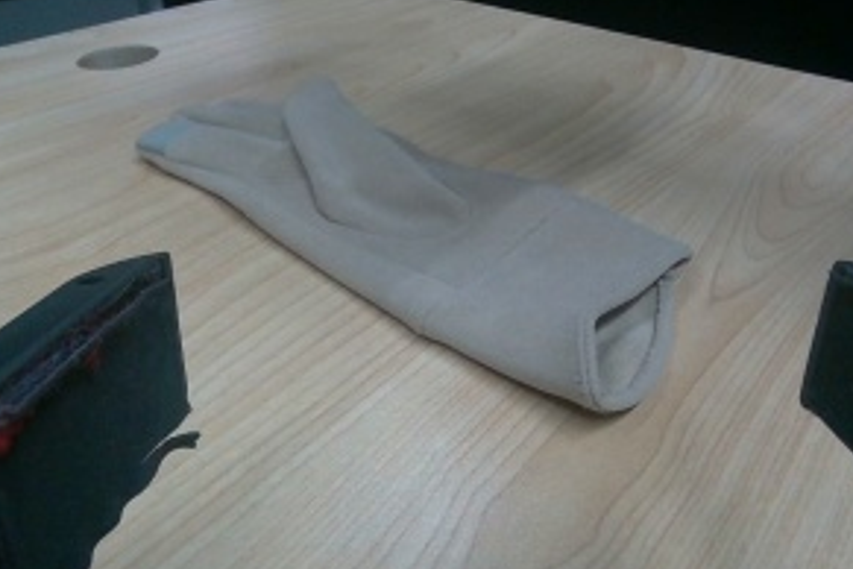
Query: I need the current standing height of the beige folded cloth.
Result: 26 millimetres
